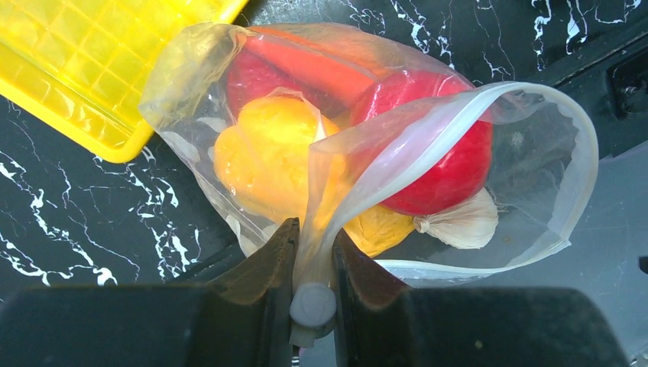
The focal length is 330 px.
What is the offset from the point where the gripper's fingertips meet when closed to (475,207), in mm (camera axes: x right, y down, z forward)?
(99, -5, 52)

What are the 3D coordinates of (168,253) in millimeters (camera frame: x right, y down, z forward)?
(-166, 74, 365)

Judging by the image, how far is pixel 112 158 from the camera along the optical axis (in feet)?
0.879

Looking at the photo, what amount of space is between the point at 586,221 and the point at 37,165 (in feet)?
2.183

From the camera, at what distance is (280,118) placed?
193 mm

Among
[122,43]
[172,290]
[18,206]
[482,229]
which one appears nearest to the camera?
[172,290]

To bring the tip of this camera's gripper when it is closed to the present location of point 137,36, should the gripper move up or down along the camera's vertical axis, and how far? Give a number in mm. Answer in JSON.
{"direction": "up", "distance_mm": 155}

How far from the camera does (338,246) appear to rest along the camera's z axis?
107 millimetres

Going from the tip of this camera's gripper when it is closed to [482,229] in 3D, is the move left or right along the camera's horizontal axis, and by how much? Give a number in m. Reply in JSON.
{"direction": "right", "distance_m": 0.101}

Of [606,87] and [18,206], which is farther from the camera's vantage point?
[606,87]

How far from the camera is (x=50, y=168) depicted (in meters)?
0.319

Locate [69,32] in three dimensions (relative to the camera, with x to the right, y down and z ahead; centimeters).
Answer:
(-22.1, -13.6, 28.9)

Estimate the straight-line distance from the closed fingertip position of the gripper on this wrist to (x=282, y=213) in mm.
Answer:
40

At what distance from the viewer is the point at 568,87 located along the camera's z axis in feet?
1.286

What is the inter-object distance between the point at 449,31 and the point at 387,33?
2.75 inches

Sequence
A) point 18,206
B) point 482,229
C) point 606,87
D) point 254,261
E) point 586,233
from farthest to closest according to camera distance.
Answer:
point 586,233, point 606,87, point 18,206, point 482,229, point 254,261

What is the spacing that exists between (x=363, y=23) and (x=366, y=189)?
0.281 metres

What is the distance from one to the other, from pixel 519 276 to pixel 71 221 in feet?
1.837

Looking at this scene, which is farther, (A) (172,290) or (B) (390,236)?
(B) (390,236)

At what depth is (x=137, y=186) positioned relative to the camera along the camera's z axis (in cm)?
33.9

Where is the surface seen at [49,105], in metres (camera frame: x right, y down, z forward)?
(-0.212, -0.064, 0.257)

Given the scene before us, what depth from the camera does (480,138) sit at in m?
0.157

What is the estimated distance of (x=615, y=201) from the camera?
1.485 feet

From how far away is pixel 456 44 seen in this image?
353mm

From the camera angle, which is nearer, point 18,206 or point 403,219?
point 403,219

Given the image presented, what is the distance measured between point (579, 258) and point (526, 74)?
0.948 ft

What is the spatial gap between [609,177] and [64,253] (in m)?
0.672
